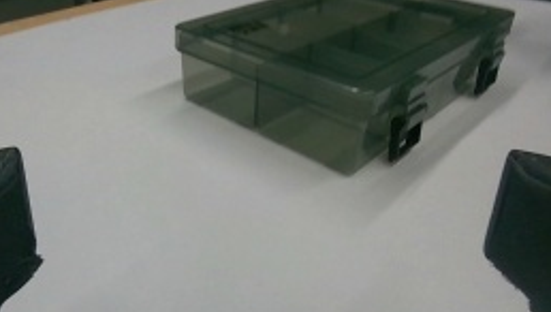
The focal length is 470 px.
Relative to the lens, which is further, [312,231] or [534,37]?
[534,37]

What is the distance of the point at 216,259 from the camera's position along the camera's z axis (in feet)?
0.594

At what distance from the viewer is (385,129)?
23.8 cm

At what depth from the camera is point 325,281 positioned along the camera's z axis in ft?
0.578

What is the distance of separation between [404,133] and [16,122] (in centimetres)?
21.9

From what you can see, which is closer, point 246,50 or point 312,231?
point 312,231

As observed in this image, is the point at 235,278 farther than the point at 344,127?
No

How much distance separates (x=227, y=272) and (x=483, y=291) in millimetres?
96

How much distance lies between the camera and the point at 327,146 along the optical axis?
24.0cm

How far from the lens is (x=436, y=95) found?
0.290 metres

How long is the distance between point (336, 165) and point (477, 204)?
67 millimetres

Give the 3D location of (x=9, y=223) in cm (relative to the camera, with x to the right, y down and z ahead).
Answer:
(-4.5, 1.1, 7.4)

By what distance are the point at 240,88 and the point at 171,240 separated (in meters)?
0.105

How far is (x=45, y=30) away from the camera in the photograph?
40.0 centimetres

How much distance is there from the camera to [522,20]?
51.3cm

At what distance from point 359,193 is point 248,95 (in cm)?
8.2

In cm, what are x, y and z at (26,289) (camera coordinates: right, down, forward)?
(-9.1, 4.9, 15.9)

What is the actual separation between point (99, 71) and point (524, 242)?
0.316 metres

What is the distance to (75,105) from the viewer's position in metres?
0.287

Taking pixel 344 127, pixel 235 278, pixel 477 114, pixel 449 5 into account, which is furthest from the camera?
pixel 449 5

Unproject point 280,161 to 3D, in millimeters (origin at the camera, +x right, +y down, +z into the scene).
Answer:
(2, 3, 248)

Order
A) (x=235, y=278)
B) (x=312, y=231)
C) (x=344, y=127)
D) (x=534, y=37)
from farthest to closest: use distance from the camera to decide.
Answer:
(x=534, y=37) → (x=344, y=127) → (x=312, y=231) → (x=235, y=278)

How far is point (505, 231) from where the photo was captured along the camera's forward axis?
3.30 inches
